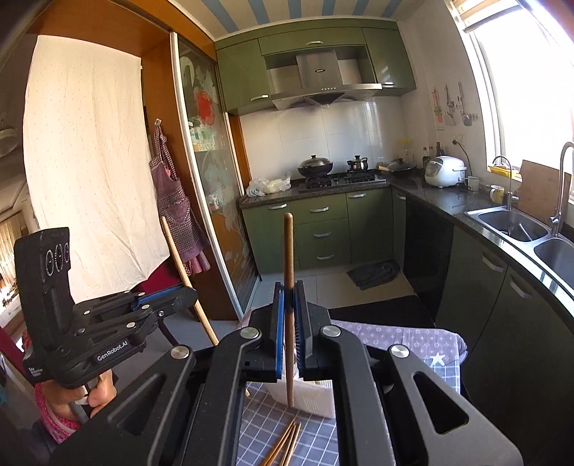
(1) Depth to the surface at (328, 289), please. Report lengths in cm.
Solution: 181.9 cm
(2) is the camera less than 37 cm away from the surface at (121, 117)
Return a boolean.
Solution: false
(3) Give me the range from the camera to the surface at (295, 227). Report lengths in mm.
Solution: 1847 mm
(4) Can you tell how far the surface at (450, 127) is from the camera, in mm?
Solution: 1214 mm
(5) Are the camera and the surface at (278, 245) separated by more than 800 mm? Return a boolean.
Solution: true
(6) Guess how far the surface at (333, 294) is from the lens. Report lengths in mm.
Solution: 1735 mm
